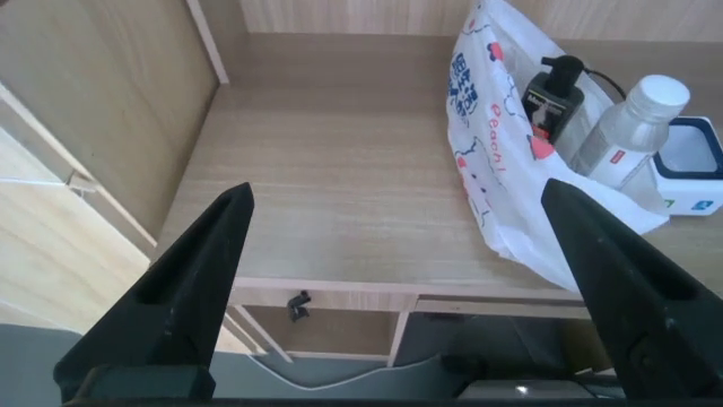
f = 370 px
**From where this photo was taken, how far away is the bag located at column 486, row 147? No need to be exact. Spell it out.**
sixteen inches

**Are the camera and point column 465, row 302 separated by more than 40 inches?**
no

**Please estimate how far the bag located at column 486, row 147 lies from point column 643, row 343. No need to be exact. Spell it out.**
fourteen inches

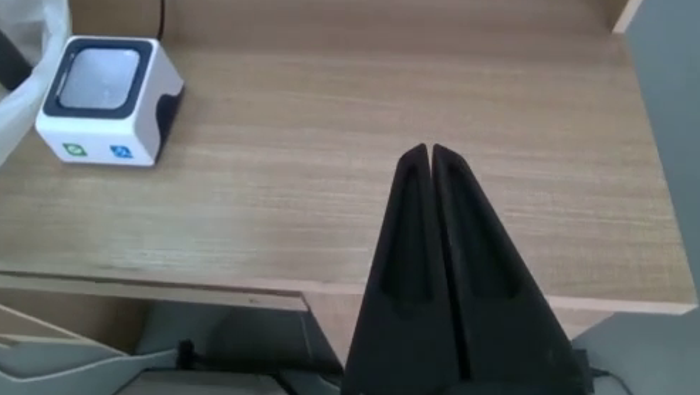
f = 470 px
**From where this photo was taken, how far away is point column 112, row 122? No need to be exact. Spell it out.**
seventeen inches

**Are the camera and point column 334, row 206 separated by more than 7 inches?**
yes

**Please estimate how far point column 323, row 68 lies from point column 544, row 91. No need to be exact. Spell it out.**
ten inches

